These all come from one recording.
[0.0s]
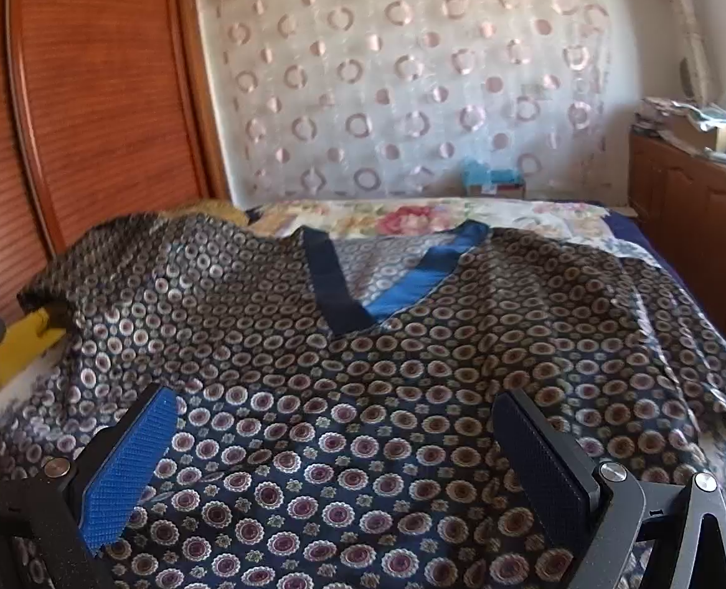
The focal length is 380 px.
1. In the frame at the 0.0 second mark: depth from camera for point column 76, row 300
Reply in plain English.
10.9 inches, roughly.
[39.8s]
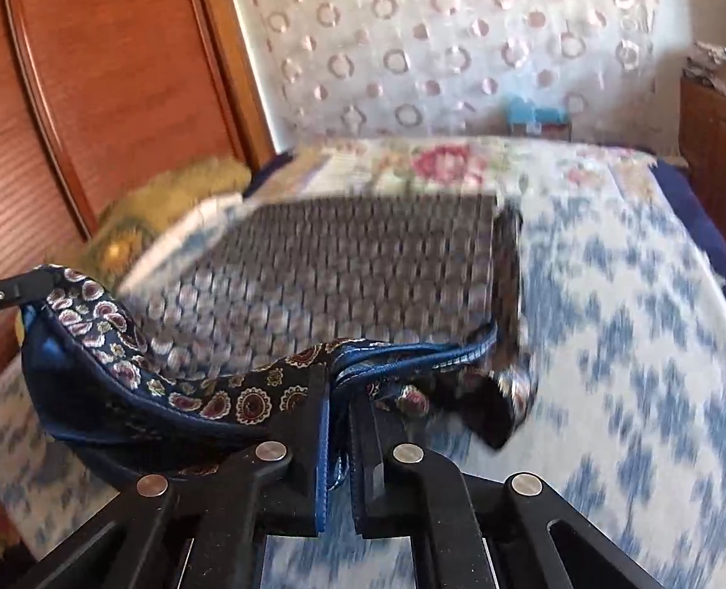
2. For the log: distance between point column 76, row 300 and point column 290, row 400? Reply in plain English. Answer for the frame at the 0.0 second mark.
Somewhere around 8.9 inches.
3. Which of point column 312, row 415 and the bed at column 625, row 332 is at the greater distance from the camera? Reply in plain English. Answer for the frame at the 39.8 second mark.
Farther: the bed at column 625, row 332
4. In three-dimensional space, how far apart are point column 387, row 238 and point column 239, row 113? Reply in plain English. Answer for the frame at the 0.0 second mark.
78.4 inches or so.
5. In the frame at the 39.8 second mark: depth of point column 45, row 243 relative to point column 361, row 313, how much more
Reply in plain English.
Looks like 16.8 inches.
